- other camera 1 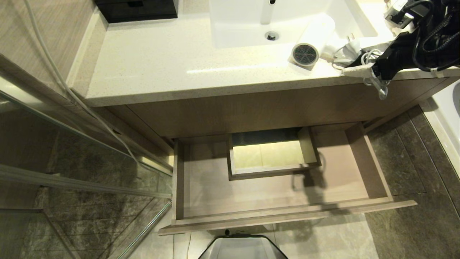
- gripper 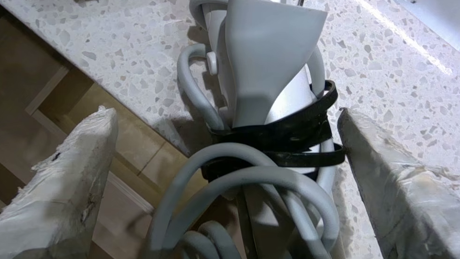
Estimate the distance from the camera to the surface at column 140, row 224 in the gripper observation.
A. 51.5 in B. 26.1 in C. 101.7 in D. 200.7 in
B

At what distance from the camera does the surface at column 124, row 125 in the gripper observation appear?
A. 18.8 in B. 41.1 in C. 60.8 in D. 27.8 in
D

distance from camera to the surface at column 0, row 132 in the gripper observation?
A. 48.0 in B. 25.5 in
B

